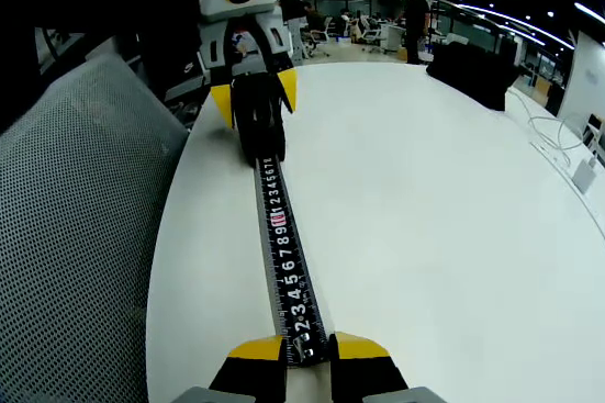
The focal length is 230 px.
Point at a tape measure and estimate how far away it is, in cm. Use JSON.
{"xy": [291, 294], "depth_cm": 13.8}
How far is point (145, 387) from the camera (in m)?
0.116
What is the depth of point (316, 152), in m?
0.238
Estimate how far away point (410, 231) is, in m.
0.166
